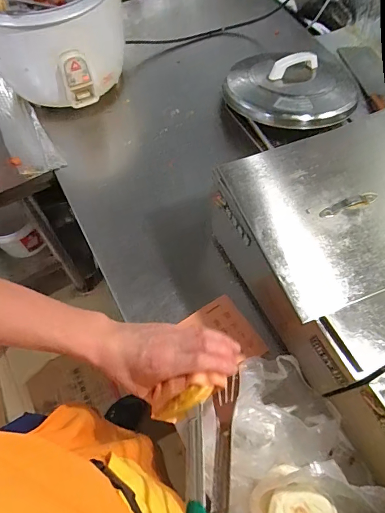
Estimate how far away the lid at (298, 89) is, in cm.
86.4
